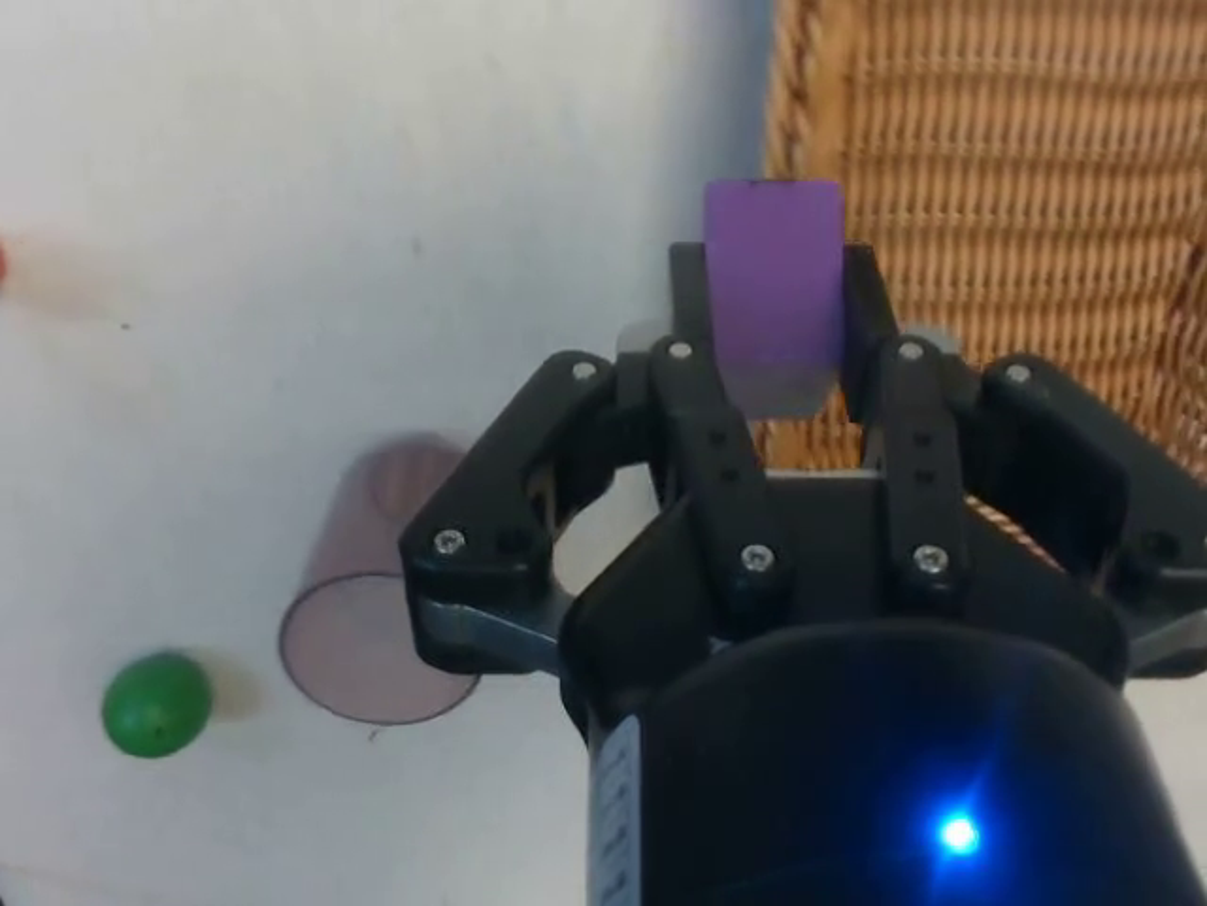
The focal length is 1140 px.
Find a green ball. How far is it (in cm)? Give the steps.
Location: (157, 706)
Edges: (136, 663), (178, 748)
Size in the image = √((178 − 136)² + (748 − 663)²) = 95 px
True size ≈ 4.1 cm
Depth = focal length × true size ÷ size in the image = 1140 × 4.1 ÷ 95 = 49.2 cm
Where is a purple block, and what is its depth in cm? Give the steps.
Location: (774, 234)
Edges: (775, 182), (775, 416)
Size in the image = 416 − 182 = 234 px
True size ≈ 4.5 cm
Depth = focal length × true size ÷ size in the image = 1140 × 4.5 ÷ 234 = 21.9 cm
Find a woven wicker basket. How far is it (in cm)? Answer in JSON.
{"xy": [1011, 146], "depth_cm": 37.6}
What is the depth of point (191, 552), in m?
0.484
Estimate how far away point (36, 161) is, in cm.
39.2
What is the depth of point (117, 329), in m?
0.427
